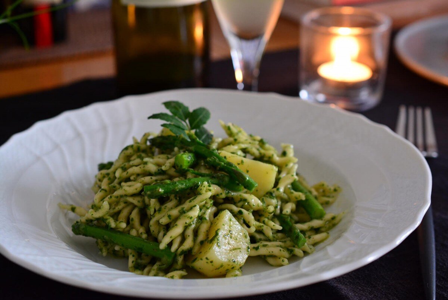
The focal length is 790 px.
How long is it, the trofie pasta? No need to be exact. Answer: 6 inches end to end.
Grasp planning: width of the glass candle holder? No need to be exact. Answer: Just about 3 inches.
Of the lit candle and the trofie pasta, which lies nearer to the camera? Answer: It's the trofie pasta.
Can you estimate how far the trofie pasta located at (204, 202) is from the glass candle holder located at (343, 57)? No need to be exact. Answer: 11 inches
Which of the two, the glass candle holder or the boiled potato chunk located at (221, 247), is further from the camera? Answer: The more distant is the glass candle holder.
